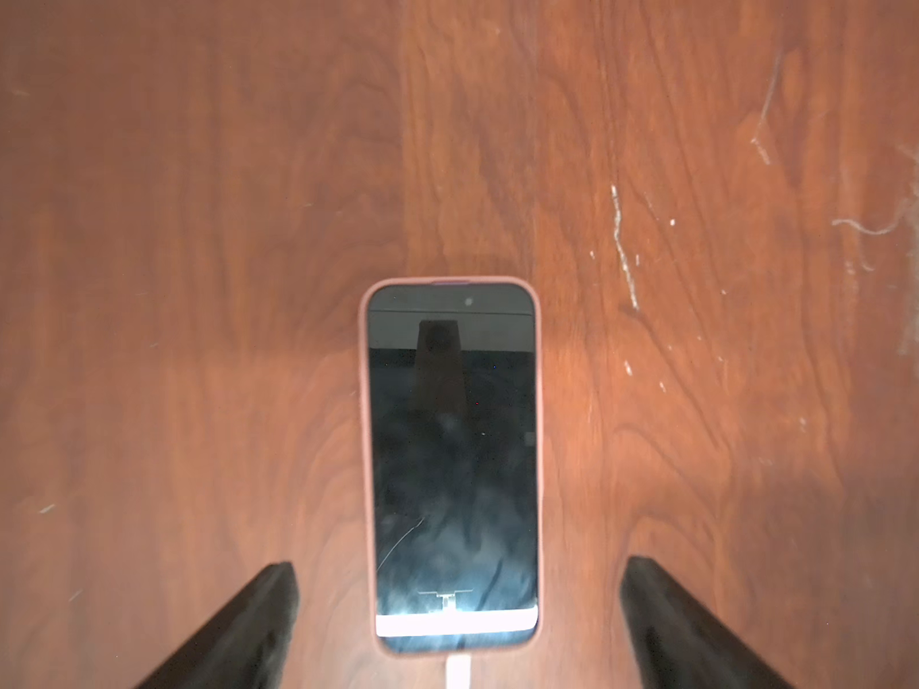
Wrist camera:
wrist camera: gripper needs up or down to point at the pink-cased phone at (462, 278)? Answer in a sentence.
Move the hand up.
